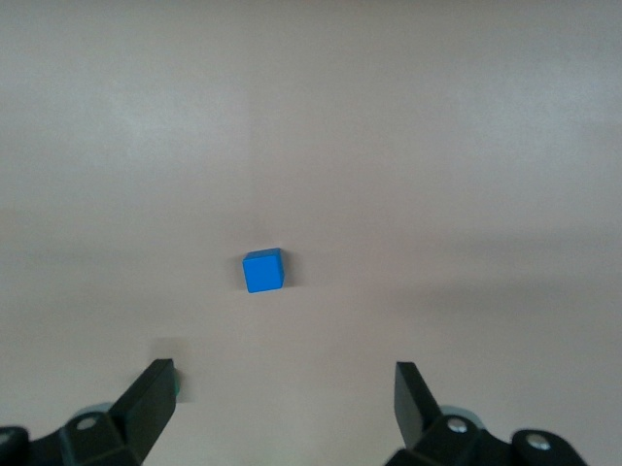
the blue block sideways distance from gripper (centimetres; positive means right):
-5.4
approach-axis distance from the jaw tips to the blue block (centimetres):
36.0
